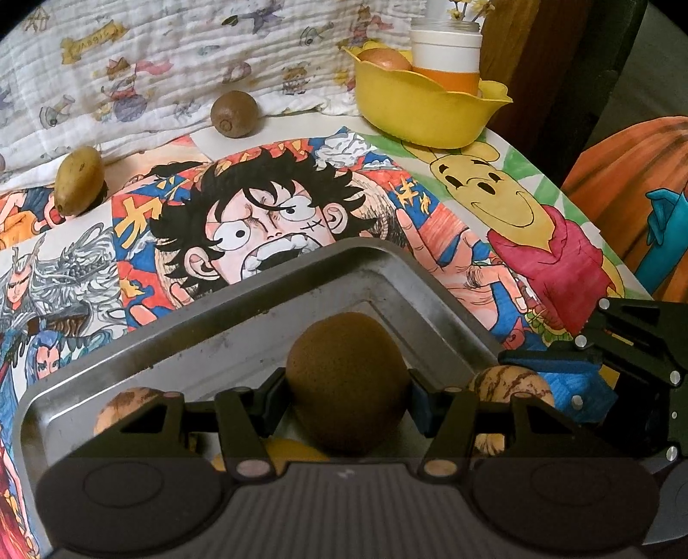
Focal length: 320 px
the surface at (435, 281) depth (from camera) (centimeters):
21.5
the surface at (475, 119) z distance from camera (centimeters):
30.6
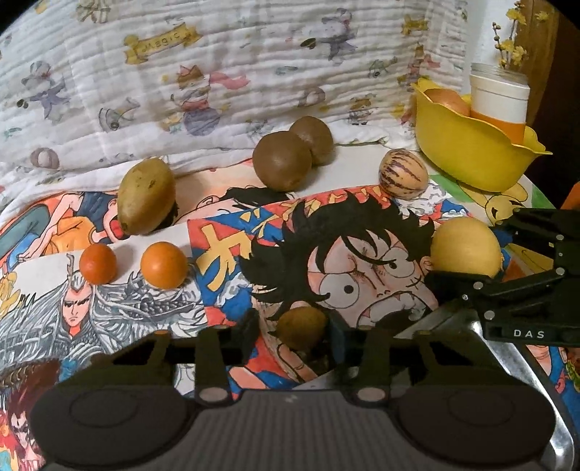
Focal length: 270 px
the surface at (443, 233) depth (from camera) (centimeters):
18.2
the surface at (372, 186) z distance from camera (centimeters):
28.1
